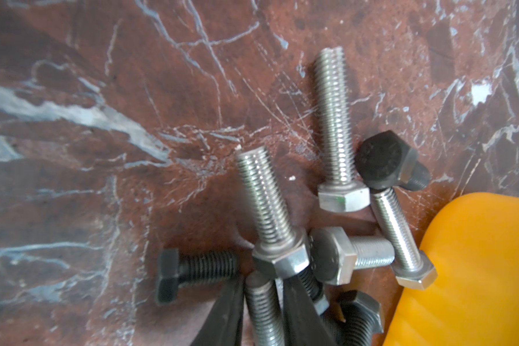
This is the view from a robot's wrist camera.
What distance separates the silver bolt seen at x=265, y=325 from the camera in centimeters? A rough figure will do.
9 cm.
how much do i slide the jaws over and up or down so they're lined up on the silver bolt seen at x=265, y=325
Measure in centimeters. A rough figure will do.
Right by 0 cm, down by 1 cm.
